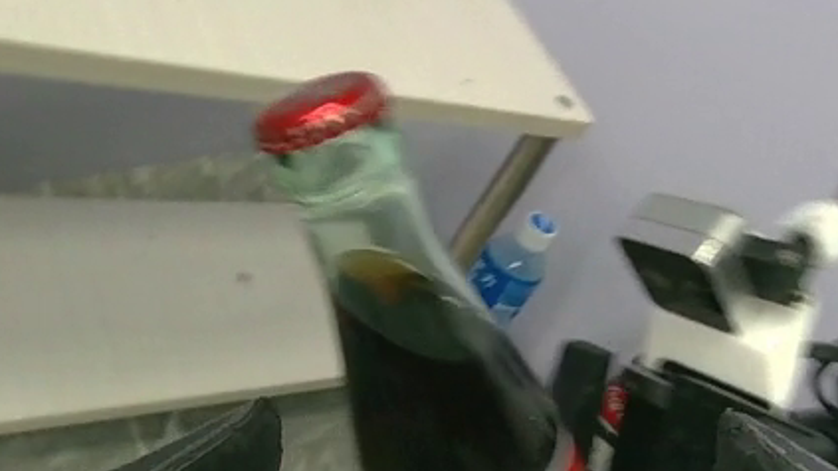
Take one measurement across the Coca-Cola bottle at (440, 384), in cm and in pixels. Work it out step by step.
True size: about 4.2 cm
Opposite edges: (354, 428), (513, 348)
Size in pixels = sqrt((513 - 354)^2 + (428 - 348)^2) = 178 px
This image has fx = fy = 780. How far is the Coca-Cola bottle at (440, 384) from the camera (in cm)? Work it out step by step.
Distance from the camera = focal length * true size / size in pixels = 780 * 4.2 / 178 = 18.4 cm
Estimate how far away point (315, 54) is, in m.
0.398
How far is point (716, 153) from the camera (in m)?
0.707
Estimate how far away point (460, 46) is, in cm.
48.8
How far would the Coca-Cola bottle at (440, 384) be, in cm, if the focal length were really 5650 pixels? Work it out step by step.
Distance from the camera = focal length * true size / size in pixels = 5650 * 4.2 / 178 = 133.3 cm
